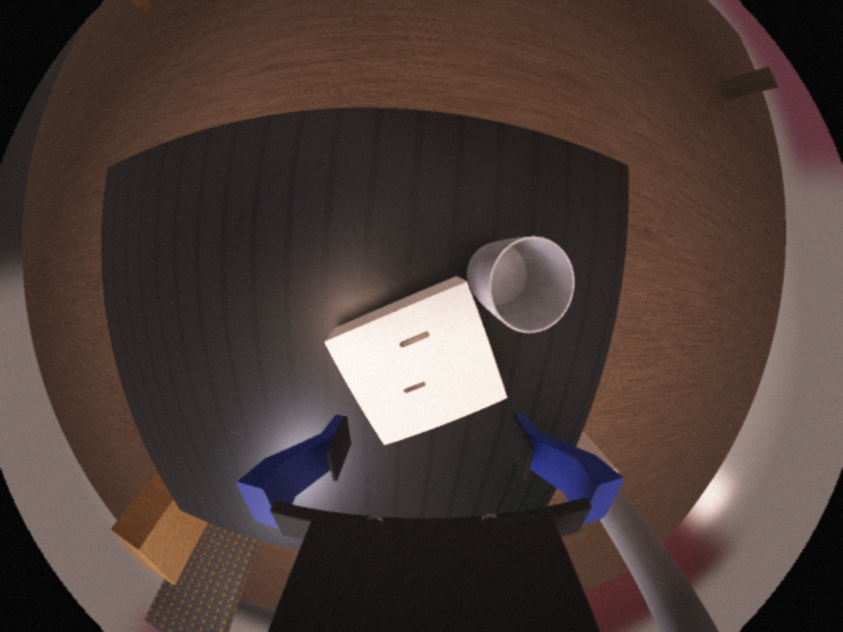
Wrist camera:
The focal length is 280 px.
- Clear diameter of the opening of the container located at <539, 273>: 7 centimeters
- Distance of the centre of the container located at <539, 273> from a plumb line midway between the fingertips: 10 centimeters
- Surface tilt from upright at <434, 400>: 90°
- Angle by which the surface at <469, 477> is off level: 0°
